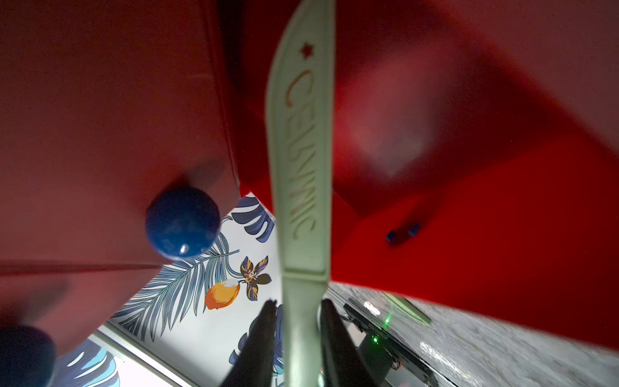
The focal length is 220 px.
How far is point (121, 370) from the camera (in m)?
0.455
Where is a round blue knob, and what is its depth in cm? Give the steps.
Location: (183, 211)
Edge pixels: (174, 188), (190, 256)
Size in pixels = √((190 − 174)² + (256 − 188)²) = 70 px
Actual size ≈ 2.8 cm
Distance from the camera = focal length × actual size / size in pixels = 220 × 2.8 / 70 = 8.8 cm
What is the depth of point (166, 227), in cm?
8.6
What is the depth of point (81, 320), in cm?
12.1
